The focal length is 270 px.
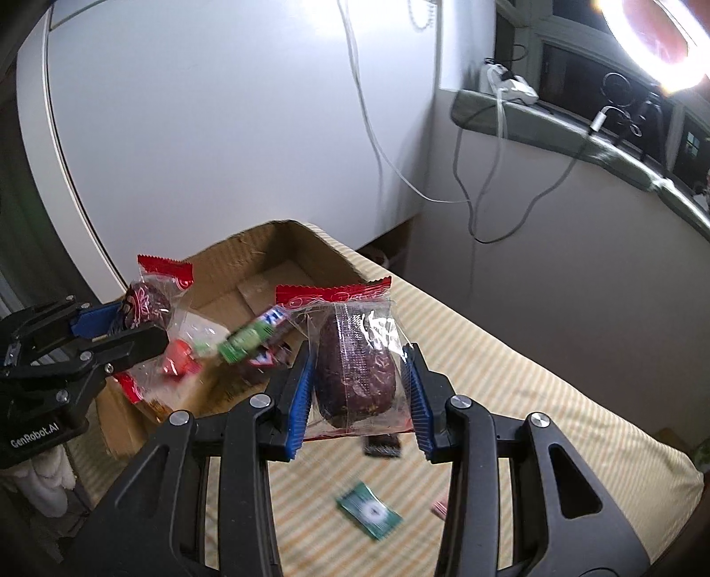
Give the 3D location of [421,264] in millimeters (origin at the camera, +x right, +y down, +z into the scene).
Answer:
(178, -45, 742)

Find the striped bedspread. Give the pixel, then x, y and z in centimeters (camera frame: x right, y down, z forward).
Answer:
[510,377], at (14.5, 9.1, 21.8)

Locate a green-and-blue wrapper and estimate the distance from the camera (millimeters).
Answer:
[252,337], 198 millimeters

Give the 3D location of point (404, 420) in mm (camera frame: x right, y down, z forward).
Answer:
(18, 52, 92)

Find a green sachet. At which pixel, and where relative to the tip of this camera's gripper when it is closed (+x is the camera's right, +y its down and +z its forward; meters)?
(368, 511), offset (0.007, 0.126, 0.013)

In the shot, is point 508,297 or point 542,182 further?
point 508,297

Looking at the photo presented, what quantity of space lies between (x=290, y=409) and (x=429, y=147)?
605mm

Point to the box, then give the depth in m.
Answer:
(266, 257), 0.311 m

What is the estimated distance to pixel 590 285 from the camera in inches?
15.48

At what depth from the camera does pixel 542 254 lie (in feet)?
1.504

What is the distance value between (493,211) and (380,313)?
502 mm

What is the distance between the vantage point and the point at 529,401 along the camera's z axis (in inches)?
7.77

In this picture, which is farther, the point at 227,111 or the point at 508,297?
the point at 508,297

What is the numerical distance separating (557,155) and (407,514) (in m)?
0.535

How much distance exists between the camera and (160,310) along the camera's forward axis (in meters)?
0.117

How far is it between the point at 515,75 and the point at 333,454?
2.365 ft

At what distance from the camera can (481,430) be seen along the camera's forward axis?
62mm

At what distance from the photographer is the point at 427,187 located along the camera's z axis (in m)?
0.605

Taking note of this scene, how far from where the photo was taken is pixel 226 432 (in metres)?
0.060

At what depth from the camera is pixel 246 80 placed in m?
0.235

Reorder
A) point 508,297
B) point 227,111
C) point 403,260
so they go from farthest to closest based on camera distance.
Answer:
point 403,260 → point 508,297 → point 227,111
